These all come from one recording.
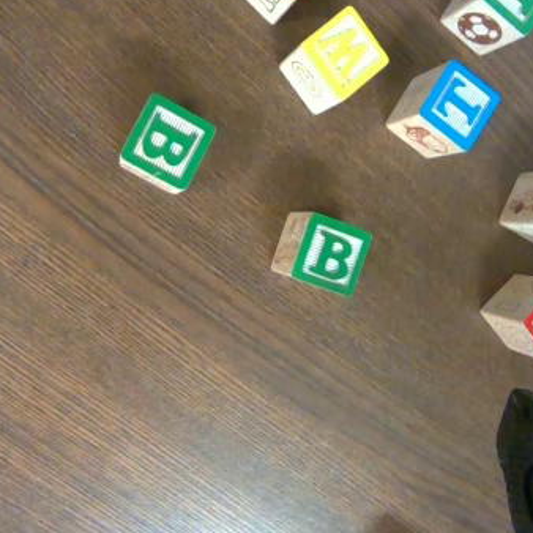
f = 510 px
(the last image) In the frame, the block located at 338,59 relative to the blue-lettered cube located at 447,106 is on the left.
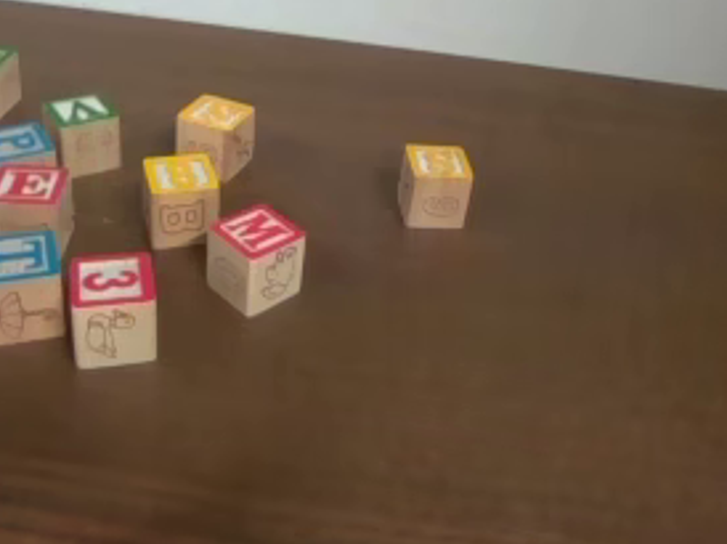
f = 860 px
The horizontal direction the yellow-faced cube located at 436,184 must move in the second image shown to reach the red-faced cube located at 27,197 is left.
